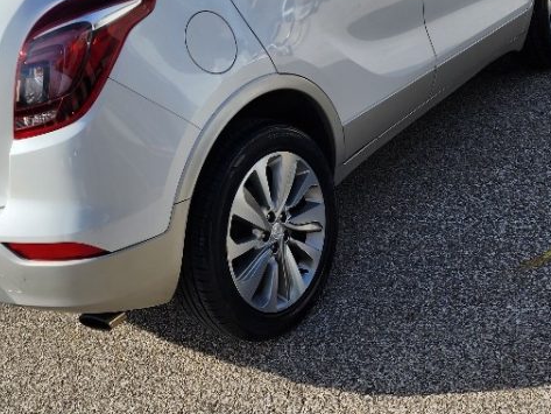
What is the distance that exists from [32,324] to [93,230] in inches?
48.0

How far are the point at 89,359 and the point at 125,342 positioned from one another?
163mm

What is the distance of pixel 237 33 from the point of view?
8.54 ft

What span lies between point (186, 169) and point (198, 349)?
874 mm

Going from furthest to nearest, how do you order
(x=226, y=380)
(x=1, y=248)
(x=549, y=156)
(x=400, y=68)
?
(x=549, y=156) > (x=400, y=68) > (x=226, y=380) > (x=1, y=248)

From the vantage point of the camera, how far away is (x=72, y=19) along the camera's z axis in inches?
87.4

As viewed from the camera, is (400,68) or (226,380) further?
(400,68)

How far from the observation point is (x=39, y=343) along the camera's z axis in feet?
10.5

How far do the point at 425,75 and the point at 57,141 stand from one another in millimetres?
1943

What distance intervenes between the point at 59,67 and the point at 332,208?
1.33 meters

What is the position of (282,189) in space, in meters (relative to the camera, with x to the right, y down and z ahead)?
(0.02, -0.06, 2.89)

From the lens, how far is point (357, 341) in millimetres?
2965

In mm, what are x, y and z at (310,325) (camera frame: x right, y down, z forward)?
(126, 450, 3095)

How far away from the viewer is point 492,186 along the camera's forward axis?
3896mm

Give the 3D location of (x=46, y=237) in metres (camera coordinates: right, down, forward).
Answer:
(-0.68, 0.09, 2.30)

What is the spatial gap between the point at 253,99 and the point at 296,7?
0.41 m

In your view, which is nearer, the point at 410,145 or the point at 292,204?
the point at 292,204

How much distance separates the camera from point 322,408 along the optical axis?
2670 mm

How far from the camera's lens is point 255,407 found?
2.71 metres

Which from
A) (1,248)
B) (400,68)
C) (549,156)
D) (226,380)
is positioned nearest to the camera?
(1,248)

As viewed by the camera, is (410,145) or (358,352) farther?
(410,145)

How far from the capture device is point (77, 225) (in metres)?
2.29

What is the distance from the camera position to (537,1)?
4.69m
